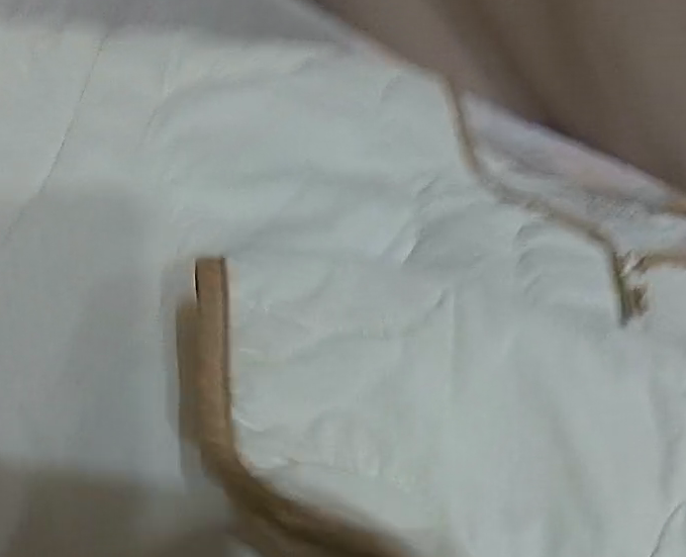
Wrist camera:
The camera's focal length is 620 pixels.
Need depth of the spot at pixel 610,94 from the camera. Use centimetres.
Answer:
roughly 35.7 centimetres
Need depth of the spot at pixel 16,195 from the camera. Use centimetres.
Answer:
roughly 22.1 centimetres
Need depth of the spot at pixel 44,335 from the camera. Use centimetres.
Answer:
roughly 19.1 centimetres
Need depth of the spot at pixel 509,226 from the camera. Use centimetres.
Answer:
roughly 27.8 centimetres
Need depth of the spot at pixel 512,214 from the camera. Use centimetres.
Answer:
roughly 28.7 centimetres
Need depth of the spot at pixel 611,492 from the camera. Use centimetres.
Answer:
roughly 18.1 centimetres
